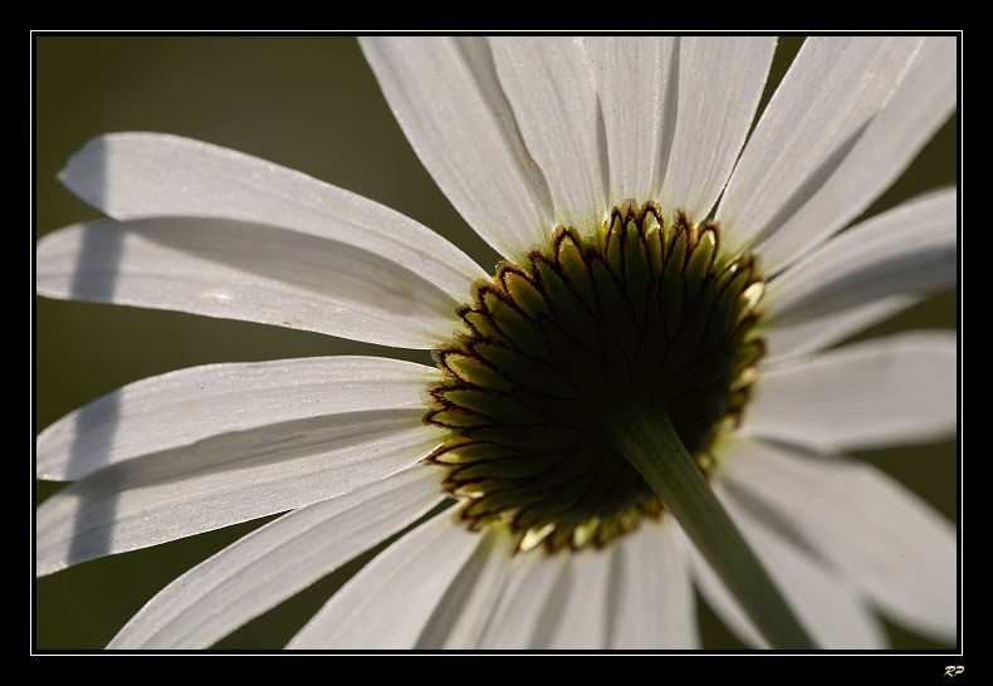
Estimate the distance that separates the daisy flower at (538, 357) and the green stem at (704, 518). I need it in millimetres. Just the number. 10
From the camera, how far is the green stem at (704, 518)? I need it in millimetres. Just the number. 68
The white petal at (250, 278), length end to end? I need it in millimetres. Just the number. 18
